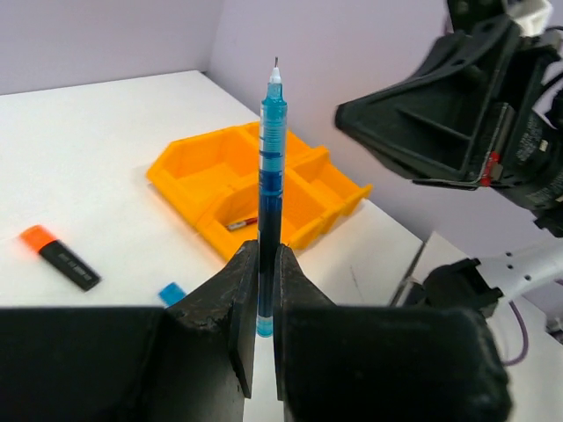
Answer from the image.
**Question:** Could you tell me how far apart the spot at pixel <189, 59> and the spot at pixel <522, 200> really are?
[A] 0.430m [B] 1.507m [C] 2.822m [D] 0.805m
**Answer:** [D] 0.805m

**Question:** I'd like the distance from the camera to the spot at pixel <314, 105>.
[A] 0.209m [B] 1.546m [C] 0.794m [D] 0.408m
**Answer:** [C] 0.794m

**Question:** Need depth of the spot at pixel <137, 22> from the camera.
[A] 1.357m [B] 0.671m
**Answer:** [B] 0.671m

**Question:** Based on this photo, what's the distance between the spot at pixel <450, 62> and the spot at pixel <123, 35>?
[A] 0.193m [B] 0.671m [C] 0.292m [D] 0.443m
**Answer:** [B] 0.671m

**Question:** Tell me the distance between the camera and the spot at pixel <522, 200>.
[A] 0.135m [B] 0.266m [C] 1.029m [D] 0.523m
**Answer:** [B] 0.266m

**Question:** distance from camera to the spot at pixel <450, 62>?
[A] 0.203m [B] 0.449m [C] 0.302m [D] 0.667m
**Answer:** [A] 0.203m

